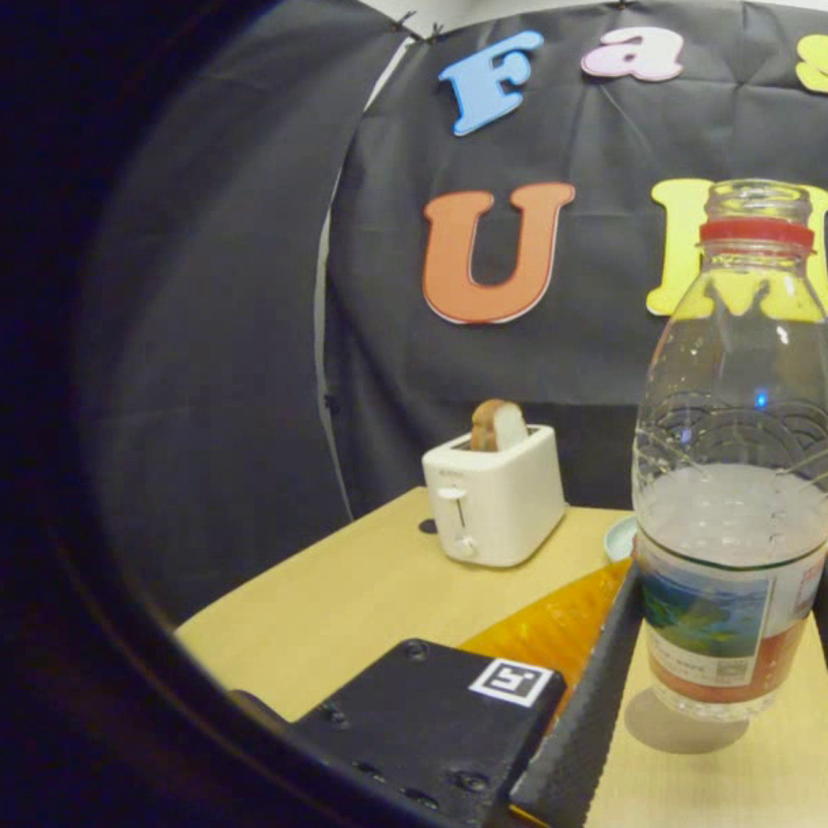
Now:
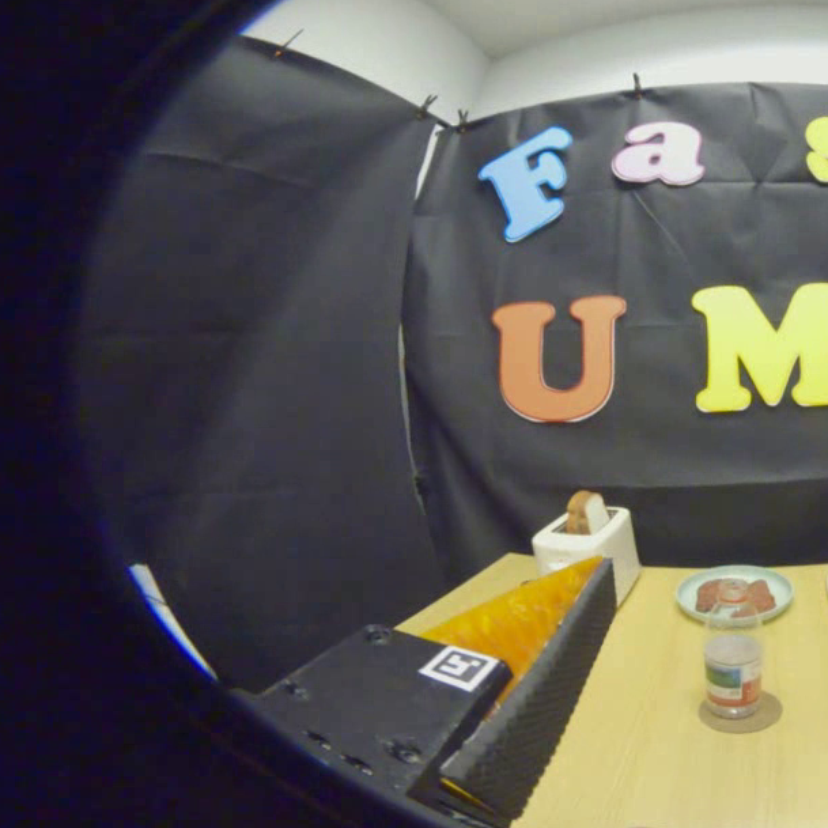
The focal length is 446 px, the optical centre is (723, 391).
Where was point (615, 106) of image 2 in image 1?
[595, 15]
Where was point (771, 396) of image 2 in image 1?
[737, 303]
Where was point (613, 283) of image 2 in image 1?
[564, 172]
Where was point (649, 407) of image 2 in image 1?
[590, 308]
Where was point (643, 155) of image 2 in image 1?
[617, 54]
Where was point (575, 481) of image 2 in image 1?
[495, 394]
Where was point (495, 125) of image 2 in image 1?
[467, 35]
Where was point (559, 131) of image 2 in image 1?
[532, 34]
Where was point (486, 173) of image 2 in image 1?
[446, 73]
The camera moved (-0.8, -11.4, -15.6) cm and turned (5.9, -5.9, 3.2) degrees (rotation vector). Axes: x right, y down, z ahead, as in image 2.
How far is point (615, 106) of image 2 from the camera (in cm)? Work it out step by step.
In image 1: (595, 15)
Lens distortion: too large to triangulate
Depth ≈ 100.7 cm
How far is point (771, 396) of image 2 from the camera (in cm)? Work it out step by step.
In image 1: (737, 303)
Lens distortion: too large to triangulate
Depth ≈ 94.6 cm
